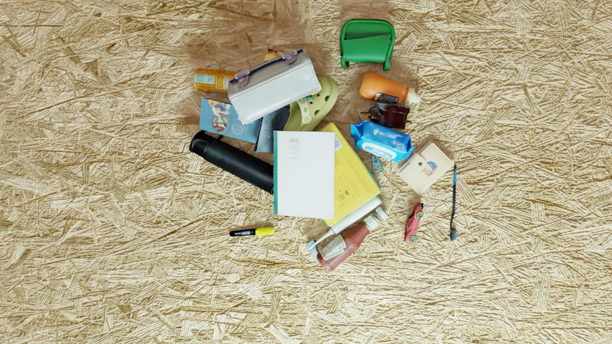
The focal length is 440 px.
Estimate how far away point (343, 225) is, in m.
1.089
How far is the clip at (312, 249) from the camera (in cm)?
113.5
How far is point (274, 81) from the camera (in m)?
0.961
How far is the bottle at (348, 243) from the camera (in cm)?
109.7
